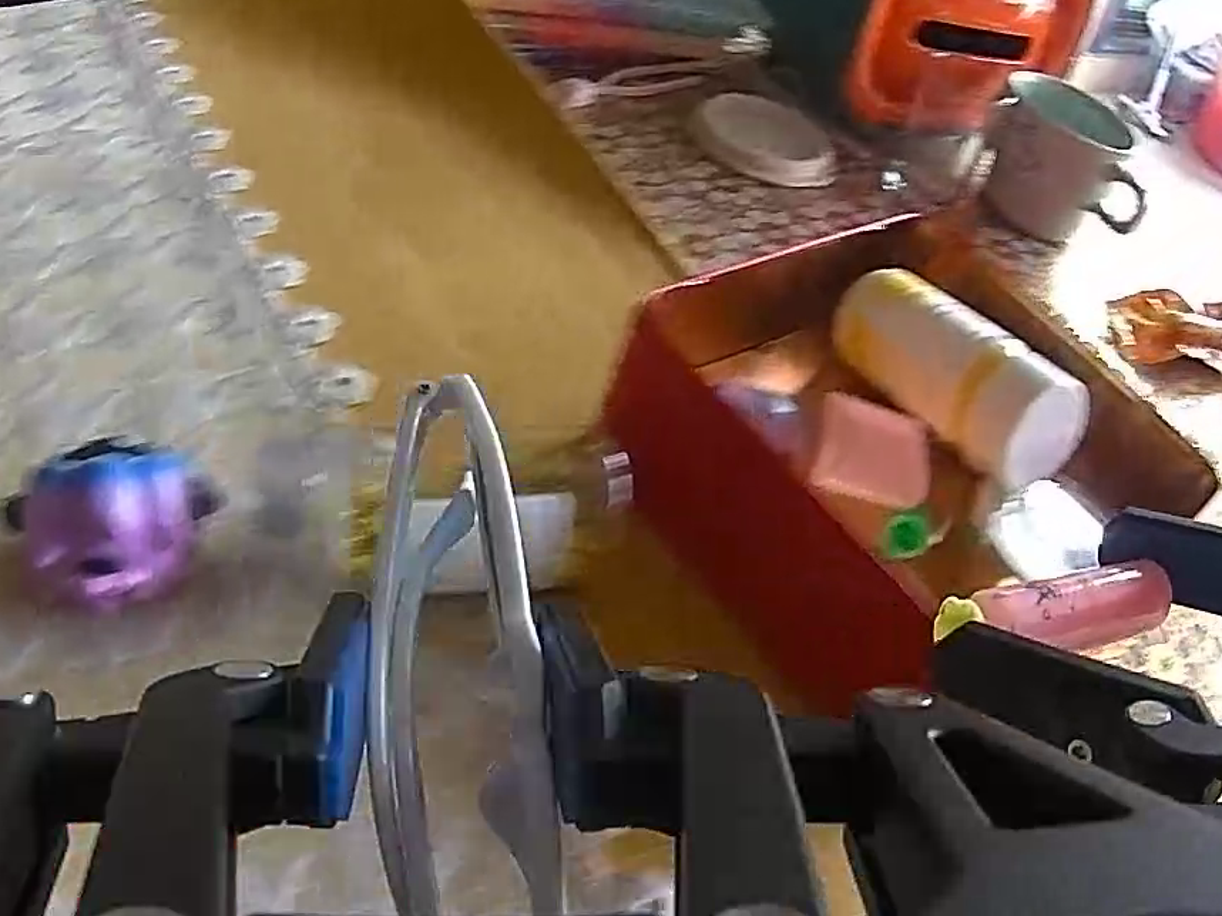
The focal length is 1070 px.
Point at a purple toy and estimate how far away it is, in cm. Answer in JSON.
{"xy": [108, 542], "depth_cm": 27.5}
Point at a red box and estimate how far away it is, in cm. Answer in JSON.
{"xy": [749, 542], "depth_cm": 31.8}
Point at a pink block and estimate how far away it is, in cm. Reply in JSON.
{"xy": [863, 449], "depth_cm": 38.1}
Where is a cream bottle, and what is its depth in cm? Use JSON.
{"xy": [949, 371], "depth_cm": 35.9}
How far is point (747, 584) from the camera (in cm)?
32.3
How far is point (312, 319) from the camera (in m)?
0.410
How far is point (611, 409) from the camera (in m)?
0.365
